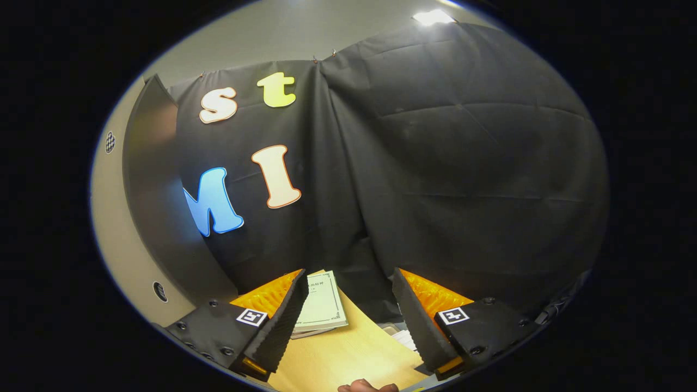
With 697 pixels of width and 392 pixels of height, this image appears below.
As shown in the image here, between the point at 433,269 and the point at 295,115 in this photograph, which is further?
the point at 295,115

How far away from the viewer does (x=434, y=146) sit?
51.9 cm

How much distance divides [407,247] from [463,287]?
1.129ft

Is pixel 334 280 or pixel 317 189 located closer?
pixel 334 280

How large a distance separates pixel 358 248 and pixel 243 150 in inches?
31.27

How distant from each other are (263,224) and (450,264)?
83.1 centimetres

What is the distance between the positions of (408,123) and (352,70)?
1.449 feet

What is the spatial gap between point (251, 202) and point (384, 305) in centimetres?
111.8

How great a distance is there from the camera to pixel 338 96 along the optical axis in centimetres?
73.3

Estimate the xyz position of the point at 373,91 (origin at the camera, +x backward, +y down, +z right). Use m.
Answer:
(-0.593, -0.519, 0.103)

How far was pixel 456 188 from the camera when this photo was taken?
1.671 feet

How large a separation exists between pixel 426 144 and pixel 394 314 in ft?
4.261

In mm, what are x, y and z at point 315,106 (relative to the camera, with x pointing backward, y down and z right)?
(-785, -557, -180)

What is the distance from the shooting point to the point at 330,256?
0.920 meters

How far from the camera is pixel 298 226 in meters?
0.813

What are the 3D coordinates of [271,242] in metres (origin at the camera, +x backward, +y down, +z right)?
(-0.740, 0.225, -0.362)

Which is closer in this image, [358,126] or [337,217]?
[358,126]

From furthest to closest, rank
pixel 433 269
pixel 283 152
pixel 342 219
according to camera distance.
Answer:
pixel 342 219 > pixel 283 152 > pixel 433 269

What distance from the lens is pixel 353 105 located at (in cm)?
69.4

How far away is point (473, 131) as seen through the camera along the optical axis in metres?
0.406

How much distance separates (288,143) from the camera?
75.8 centimetres

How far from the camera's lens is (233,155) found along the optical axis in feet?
2.027

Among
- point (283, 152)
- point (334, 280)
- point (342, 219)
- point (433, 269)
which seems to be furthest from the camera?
point (342, 219)
